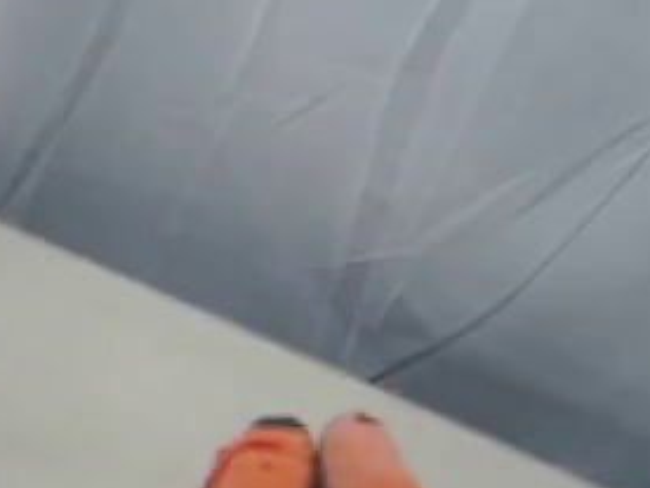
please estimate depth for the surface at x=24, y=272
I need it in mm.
640 mm

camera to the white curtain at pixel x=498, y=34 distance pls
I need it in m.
0.716 m

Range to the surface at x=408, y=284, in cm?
78.3 cm

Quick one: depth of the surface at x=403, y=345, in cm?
80.2 cm

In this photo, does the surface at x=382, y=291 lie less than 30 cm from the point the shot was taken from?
no

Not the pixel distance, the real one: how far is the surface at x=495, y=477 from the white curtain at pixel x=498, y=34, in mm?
269 mm

